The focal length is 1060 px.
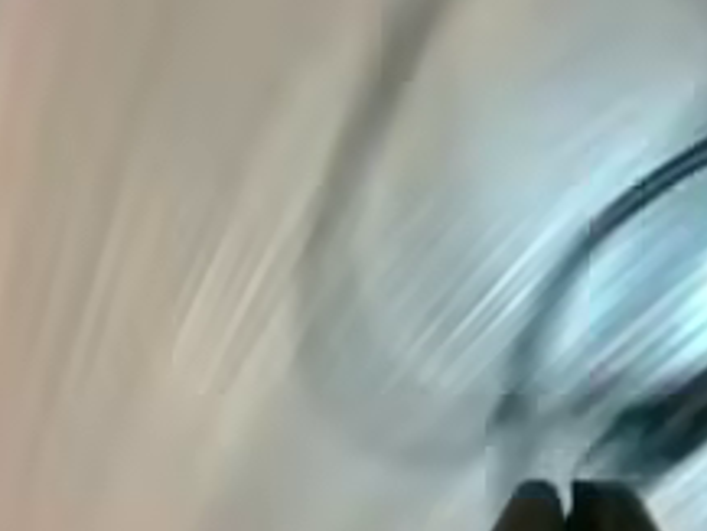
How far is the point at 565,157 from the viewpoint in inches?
7.50

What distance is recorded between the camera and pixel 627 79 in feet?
0.567

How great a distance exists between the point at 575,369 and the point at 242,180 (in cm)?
11.9

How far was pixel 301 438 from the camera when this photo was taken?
310 mm

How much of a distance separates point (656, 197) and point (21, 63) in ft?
0.934

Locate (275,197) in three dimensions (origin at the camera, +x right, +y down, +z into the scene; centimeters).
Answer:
(-1.9, -1.8, 28.2)

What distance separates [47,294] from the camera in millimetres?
449

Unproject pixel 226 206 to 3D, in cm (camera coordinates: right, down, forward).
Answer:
(-3.3, -1.7, 30.5)

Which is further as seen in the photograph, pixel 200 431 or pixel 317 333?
pixel 200 431

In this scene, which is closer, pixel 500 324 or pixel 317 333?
pixel 500 324

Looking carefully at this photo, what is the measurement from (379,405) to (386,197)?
0.189ft

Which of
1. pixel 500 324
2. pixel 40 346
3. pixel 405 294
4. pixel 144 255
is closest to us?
pixel 500 324

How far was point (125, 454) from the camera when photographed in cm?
42.9

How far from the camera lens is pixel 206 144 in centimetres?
30.3

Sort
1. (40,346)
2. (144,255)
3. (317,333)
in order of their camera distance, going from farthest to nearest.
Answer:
1. (40,346)
2. (144,255)
3. (317,333)

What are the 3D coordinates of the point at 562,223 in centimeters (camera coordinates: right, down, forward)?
(3.9, -0.8, 19.7)

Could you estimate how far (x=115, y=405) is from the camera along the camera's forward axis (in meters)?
0.423

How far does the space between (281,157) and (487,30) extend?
88 mm

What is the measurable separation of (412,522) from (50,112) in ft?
0.662

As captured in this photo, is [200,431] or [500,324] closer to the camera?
[500,324]

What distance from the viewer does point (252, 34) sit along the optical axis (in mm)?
266

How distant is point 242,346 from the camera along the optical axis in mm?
323

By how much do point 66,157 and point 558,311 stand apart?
0.234 m
